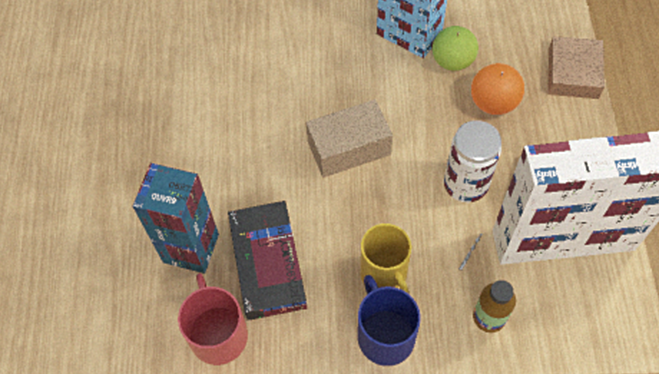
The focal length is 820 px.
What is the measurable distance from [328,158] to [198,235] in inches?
9.68

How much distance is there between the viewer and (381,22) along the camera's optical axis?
1435 mm

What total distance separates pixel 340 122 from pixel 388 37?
0.758ft

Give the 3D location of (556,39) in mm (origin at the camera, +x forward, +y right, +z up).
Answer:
(1417, 381, 249)

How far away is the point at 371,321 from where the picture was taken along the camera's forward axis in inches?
48.68

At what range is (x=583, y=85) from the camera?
1.375 metres

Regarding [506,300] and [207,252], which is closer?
[506,300]

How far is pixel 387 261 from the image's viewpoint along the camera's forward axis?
127.9 cm

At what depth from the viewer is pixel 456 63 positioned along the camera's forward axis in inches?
54.79

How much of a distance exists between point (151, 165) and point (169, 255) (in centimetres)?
18.0

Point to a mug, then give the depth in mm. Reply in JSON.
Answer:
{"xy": [386, 254], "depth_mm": 1284}

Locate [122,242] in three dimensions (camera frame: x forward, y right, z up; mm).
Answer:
(1304, -332, -90)

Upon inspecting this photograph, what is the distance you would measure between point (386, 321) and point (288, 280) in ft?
0.512

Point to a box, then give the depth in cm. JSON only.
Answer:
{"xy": [267, 261], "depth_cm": 124.5}

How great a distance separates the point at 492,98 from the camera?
52.68 inches

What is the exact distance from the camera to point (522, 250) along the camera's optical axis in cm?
123.2

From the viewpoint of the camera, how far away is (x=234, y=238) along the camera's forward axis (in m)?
1.262
